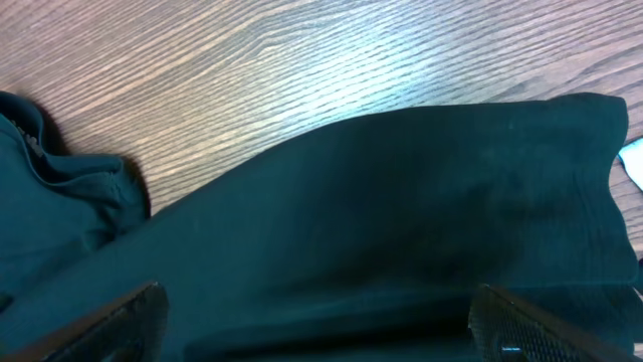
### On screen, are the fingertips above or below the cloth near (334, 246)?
Below

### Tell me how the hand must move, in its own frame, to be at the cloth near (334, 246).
Right by 1.0 centimeters; down by 6.6 centimeters; forward by 11.6 centimeters

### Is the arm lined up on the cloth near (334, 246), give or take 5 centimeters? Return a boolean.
False

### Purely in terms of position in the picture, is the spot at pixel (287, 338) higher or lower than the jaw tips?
Lower

